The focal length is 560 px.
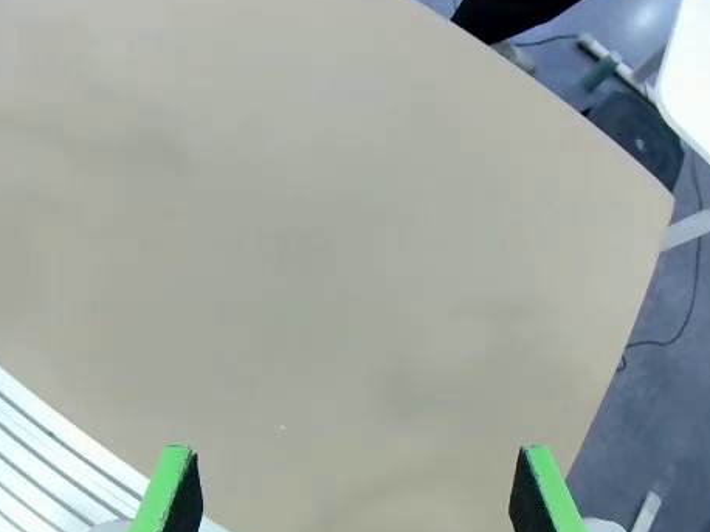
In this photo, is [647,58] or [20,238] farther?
[647,58]

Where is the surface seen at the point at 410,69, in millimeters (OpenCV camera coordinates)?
(62, -221, 605)

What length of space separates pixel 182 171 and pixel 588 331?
1.472 feet

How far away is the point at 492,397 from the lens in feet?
1.73

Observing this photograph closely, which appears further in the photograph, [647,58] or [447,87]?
[647,58]

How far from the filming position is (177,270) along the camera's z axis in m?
0.49

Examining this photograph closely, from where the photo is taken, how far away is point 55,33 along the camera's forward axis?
531 mm

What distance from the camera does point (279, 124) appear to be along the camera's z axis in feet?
1.82

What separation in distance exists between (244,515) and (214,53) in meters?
0.46

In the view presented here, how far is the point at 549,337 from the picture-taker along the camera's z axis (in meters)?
0.56

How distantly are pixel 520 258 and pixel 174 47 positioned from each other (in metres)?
0.43

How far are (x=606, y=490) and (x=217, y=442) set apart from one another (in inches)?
55.42

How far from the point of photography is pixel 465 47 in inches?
24.93

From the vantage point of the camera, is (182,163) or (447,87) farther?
(447,87)

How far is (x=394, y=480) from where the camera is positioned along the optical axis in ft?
1.59

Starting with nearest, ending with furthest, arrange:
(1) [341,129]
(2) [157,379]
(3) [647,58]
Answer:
1. (2) [157,379]
2. (1) [341,129]
3. (3) [647,58]

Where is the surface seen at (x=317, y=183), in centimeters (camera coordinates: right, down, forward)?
(-3.7, -8.0, 54.5)

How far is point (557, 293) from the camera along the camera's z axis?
22.49 inches

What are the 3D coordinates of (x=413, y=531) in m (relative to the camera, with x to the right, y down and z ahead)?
(0.055, 0.242, 0.476)

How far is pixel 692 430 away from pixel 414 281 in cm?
155.5

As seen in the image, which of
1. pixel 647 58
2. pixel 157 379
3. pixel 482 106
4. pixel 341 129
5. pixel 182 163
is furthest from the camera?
pixel 647 58

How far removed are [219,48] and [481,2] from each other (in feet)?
3.23

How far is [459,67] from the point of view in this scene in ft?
2.04
